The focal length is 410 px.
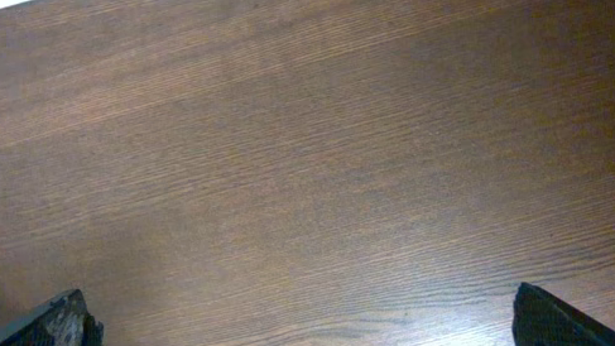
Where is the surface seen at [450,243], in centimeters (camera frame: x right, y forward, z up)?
(13.8, 40.8, -6.8)

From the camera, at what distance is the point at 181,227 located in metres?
0.40

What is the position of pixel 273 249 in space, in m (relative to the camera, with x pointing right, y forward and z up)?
(-0.034, 0.403, -0.075)

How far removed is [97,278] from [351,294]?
0.25m

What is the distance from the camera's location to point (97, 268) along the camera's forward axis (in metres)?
0.40

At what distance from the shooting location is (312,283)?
40.2 cm

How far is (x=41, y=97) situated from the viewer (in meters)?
0.41

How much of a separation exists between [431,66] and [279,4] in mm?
169

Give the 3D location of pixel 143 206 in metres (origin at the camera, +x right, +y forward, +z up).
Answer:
(-0.165, 0.404, -0.034)

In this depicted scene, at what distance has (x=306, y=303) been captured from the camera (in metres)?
0.40

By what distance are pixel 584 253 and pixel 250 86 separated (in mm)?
365

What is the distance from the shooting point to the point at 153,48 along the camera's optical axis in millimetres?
416

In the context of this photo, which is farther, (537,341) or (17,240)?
(17,240)

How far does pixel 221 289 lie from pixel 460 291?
23.1cm

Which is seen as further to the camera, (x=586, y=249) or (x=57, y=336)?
(x=586, y=249)

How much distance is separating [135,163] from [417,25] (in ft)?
1.05

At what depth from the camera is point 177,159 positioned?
0.41 m

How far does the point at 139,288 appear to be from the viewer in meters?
0.40

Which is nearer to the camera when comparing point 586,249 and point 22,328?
point 22,328

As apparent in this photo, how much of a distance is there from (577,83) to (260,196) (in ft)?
1.11

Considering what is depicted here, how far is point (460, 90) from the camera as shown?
41.9 cm
